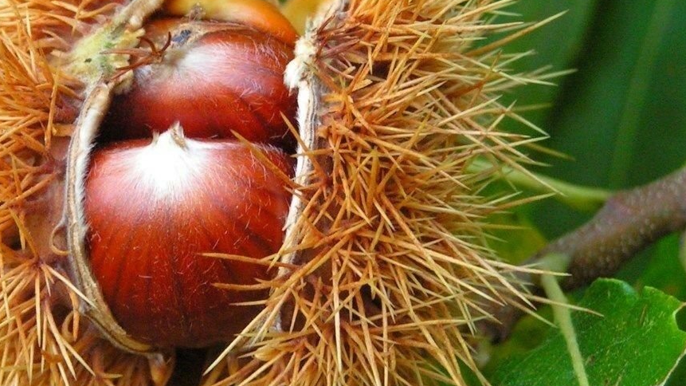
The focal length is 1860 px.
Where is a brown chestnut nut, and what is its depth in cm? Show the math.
Position in the image: (184, 233)
Endpoints: (146, 343), (217, 141)
Apparent size = √((217 - 146)² + (343 - 141)²) = 214 px
True size ≈ 2.5 cm
Depth = focal length · true size / apparent size = 1860 · 2.5 / 214 = 21.7 cm
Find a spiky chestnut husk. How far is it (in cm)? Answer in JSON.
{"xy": [339, 239], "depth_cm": 21.3}
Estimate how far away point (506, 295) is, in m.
0.234
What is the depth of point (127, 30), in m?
0.232
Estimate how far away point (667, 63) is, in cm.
32.6
